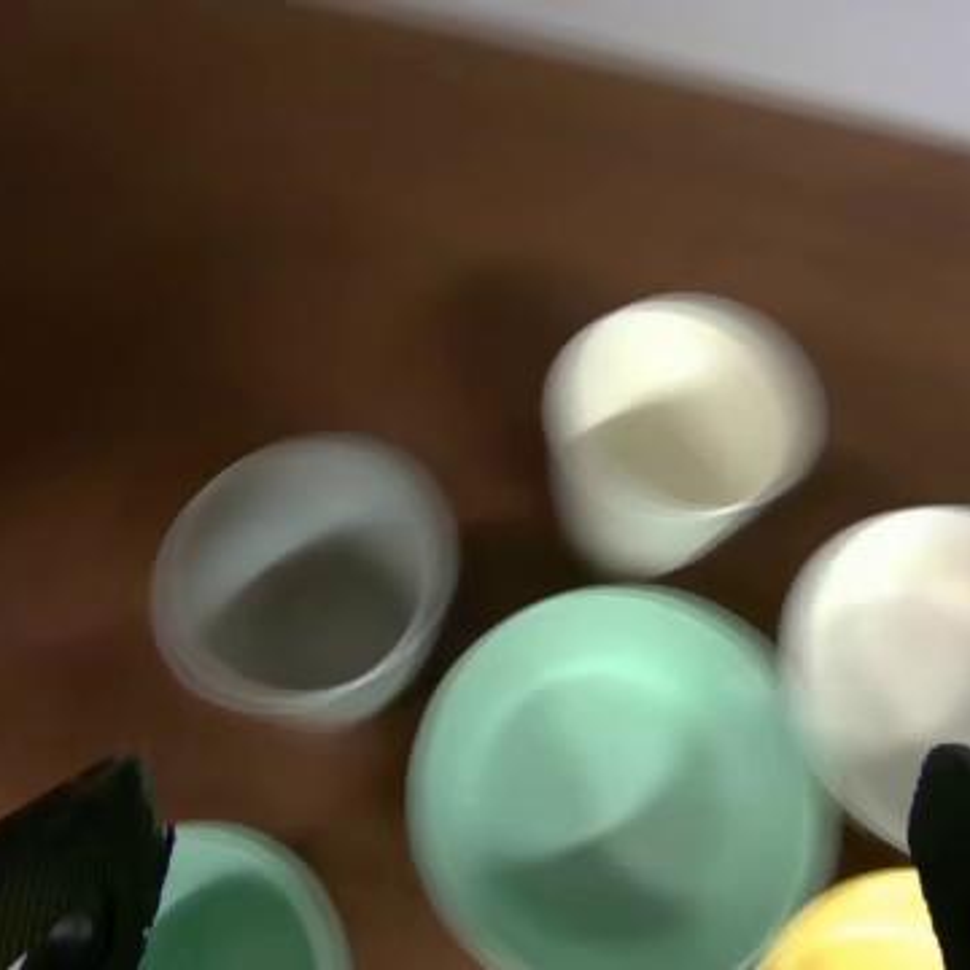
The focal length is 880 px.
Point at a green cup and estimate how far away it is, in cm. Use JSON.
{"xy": [618, 817], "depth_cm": 29.4}
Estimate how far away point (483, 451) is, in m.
0.36
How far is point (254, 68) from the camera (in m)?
0.46
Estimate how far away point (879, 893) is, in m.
0.25
